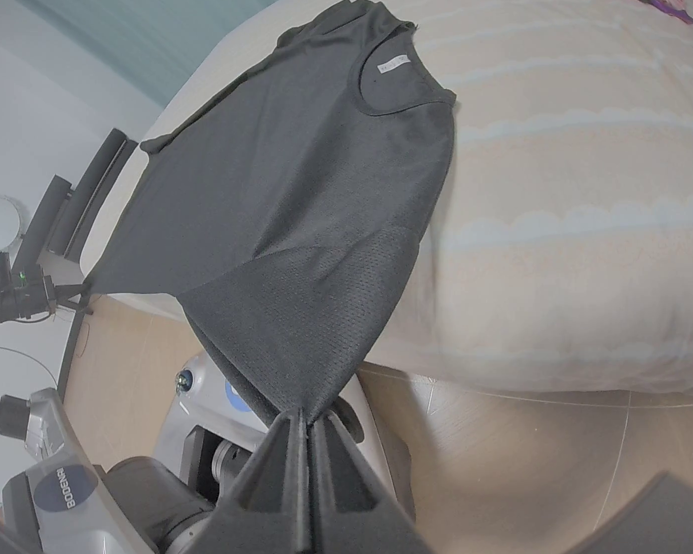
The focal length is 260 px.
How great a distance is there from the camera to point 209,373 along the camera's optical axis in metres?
0.383

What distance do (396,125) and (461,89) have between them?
0.069 meters

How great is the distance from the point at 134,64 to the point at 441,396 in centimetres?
294.6

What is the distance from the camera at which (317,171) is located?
18.8cm

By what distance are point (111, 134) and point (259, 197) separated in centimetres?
253.2

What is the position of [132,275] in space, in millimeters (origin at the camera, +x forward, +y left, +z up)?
(282, 294, 3)

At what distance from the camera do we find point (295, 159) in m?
0.198

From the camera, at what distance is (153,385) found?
33.02 inches

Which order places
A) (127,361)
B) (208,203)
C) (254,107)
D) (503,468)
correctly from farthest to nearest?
(127,361) > (503,468) > (254,107) > (208,203)

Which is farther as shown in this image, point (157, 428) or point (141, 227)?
point (157, 428)

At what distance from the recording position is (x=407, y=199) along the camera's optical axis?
0.482ft

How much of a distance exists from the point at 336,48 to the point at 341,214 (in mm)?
282

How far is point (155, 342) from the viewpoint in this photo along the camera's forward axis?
3.056 feet

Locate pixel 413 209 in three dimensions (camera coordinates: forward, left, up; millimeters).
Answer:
(142, -38, 37)

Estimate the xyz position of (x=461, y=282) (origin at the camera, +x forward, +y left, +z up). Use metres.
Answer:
(0.134, -0.061, -0.003)

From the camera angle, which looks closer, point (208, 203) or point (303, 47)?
point (208, 203)

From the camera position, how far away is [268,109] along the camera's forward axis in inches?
10.88

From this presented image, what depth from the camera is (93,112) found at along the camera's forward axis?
4.204 feet

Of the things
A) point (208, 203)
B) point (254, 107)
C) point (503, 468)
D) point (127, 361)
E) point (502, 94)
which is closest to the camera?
point (502, 94)

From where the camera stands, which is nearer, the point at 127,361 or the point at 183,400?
the point at 183,400

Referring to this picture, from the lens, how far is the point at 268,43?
1.475 ft

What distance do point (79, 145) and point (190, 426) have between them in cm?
251.6

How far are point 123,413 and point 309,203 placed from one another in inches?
56.50
